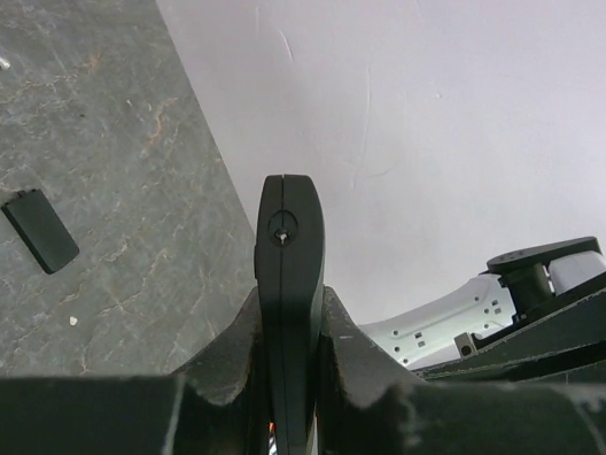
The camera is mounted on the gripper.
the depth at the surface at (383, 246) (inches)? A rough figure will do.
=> 32 in
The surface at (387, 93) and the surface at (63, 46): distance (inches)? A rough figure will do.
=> 19 in
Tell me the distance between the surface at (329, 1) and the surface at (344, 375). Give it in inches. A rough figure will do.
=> 30 in
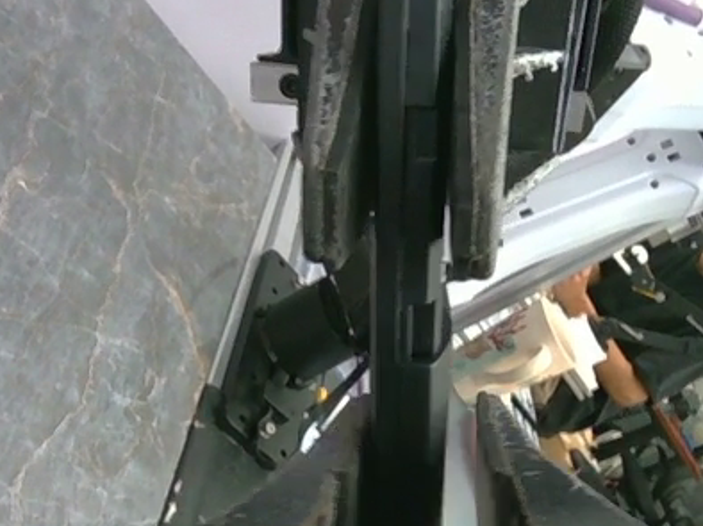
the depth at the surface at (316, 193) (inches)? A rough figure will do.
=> 4 in
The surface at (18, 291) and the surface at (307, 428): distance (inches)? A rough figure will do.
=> 9 in
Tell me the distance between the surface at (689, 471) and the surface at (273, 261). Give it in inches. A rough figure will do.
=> 140 in
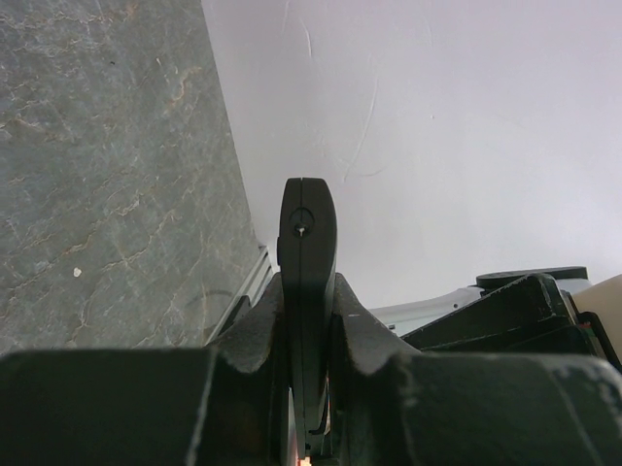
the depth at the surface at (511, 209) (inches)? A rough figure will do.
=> 30 in
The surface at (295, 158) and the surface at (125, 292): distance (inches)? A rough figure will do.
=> 19 in
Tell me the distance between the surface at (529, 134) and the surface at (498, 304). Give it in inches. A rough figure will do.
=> 26 in
